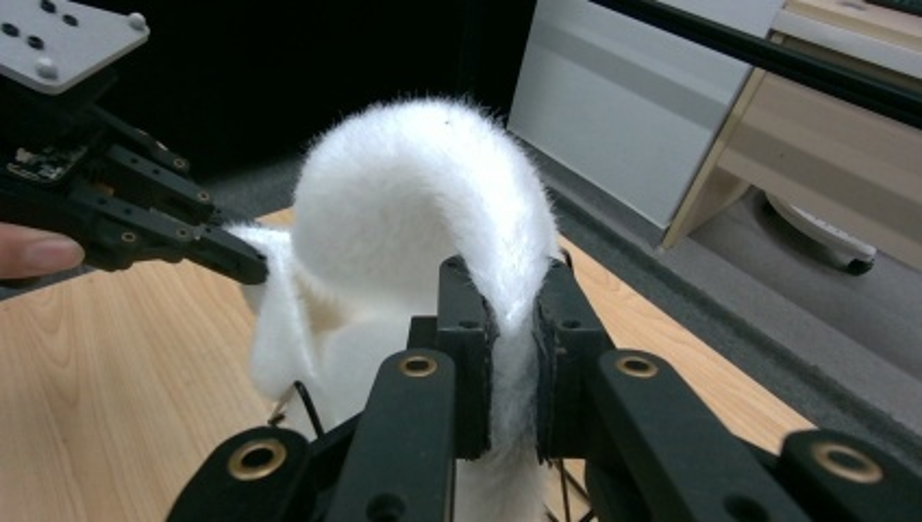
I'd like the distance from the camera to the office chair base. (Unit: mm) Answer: The camera is 1483mm from the office chair base.
